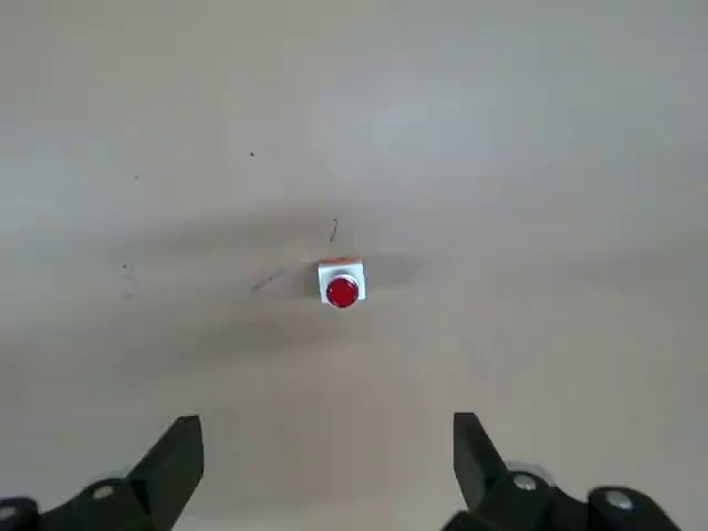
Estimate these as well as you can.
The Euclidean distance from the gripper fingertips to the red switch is 17.6 cm.
